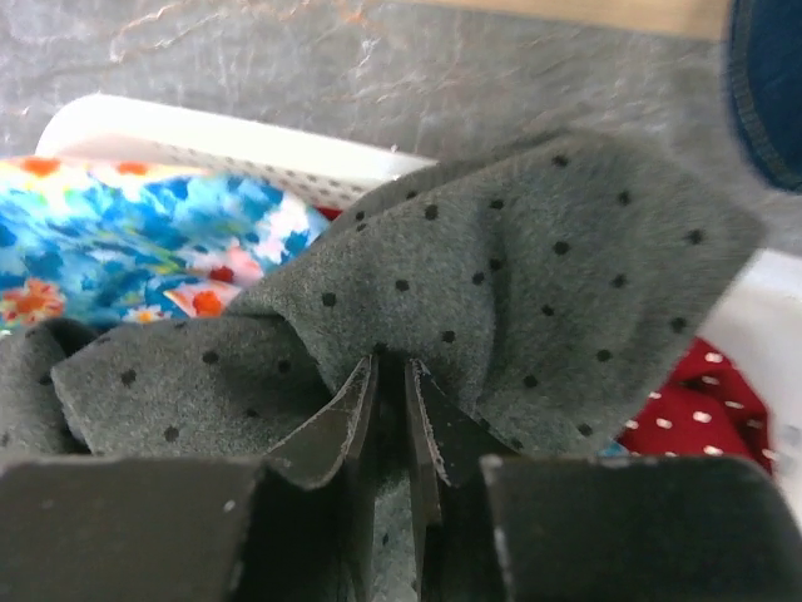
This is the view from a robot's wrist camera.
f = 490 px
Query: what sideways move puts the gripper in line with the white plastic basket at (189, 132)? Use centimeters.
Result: It's 8.6 centimeters left.
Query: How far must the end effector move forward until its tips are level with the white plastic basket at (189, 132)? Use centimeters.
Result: 10.9 centimeters in the pointing direction.
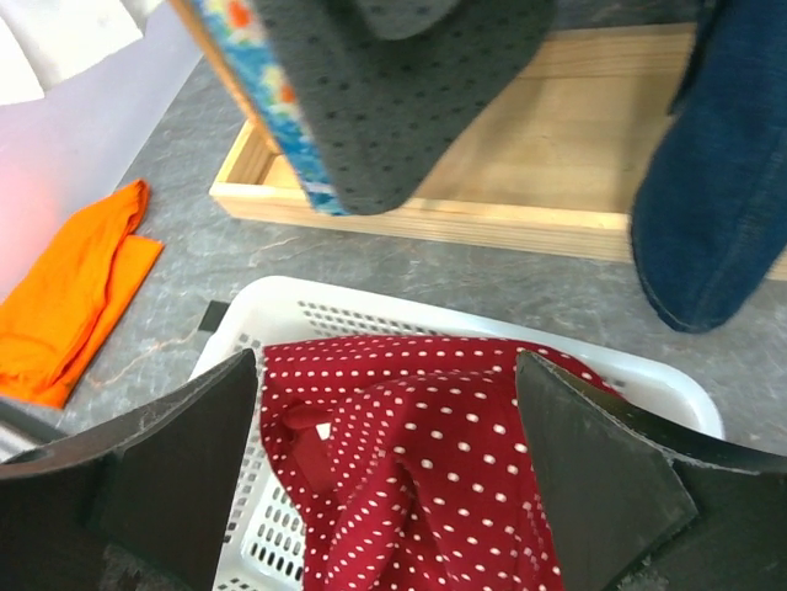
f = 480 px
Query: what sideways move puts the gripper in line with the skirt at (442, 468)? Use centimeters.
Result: It's 2.8 centimeters right.
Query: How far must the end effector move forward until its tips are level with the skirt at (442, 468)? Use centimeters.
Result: 1.0 centimeters in the pointing direction.
